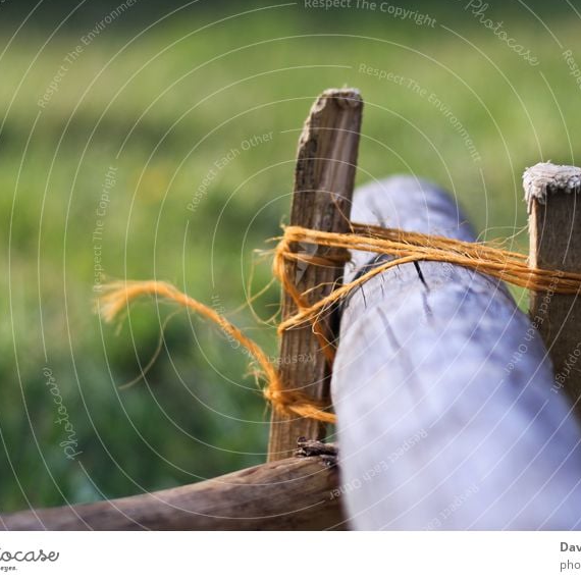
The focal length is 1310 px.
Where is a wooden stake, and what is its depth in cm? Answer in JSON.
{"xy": [317, 214], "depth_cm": 76.4}
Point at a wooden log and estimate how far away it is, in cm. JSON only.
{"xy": [203, 504], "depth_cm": 66.8}
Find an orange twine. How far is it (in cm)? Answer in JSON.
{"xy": [339, 256], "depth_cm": 77.0}
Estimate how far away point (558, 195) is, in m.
0.680
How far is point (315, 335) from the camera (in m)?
0.777
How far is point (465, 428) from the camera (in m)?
0.602
